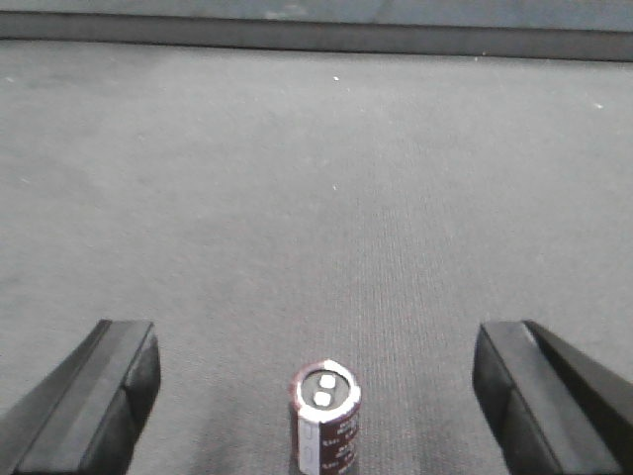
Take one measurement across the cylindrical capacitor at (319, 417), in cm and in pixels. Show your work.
Actual size ≈ 2.5 cm
Edge pixels: (291, 417), (357, 417)
Size in the image = 357 - 291 = 66 px
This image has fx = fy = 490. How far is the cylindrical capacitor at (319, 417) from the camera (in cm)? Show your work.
Distance = focal length * actual size / size in the image = 490 * 2.5 / 66 = 18.6 cm
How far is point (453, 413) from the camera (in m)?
0.24
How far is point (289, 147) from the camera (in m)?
0.48
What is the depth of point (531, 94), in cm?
60.3
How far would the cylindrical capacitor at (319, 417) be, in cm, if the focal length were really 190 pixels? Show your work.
Distance = focal length * actual size / size in the image = 190 * 2.5 / 66 = 7.2 cm
